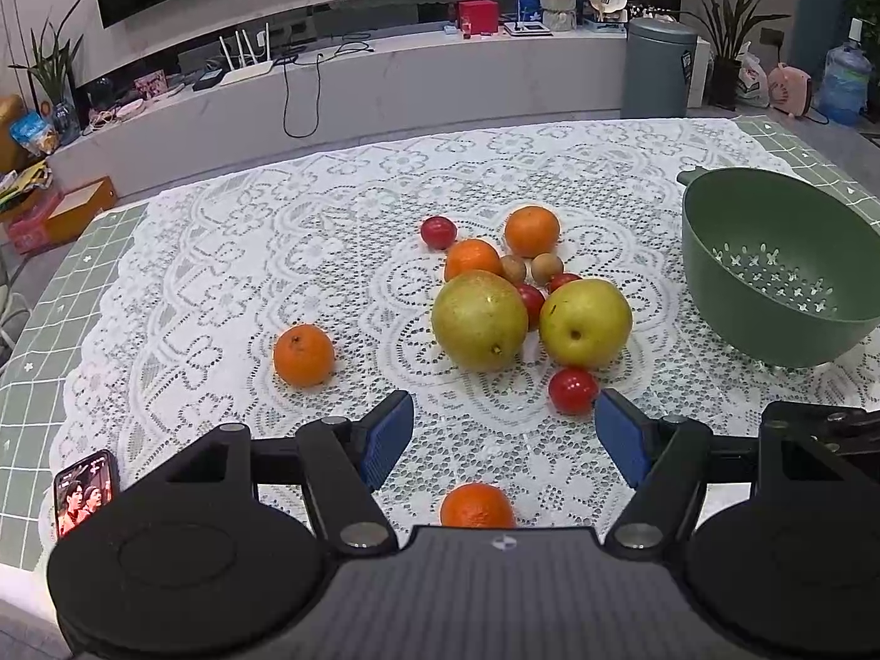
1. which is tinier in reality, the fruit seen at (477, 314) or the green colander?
the fruit
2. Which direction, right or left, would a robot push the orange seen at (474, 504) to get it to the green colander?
right
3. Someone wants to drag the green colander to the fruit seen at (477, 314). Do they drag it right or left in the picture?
left
